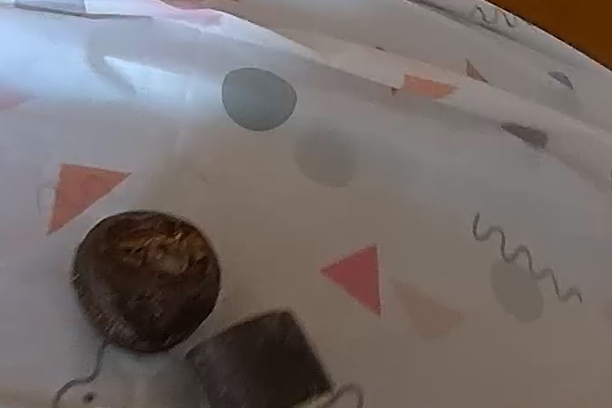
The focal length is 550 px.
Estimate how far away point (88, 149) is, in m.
0.191
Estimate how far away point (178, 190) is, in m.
0.194
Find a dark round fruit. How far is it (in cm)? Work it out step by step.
Location: (146, 276)
Opposite edges: (91, 323), (200, 232)
Size in pixels = √((200 - 91)² + (323 - 232)²) = 142 px
Actual size ≈ 4.2 cm
Depth = focal length × actual size / size in pixels = 550 × 4.2 / 142 = 16.3 cm
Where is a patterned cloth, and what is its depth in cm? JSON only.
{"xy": [496, 240], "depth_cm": 23.1}
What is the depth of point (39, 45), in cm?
19.0
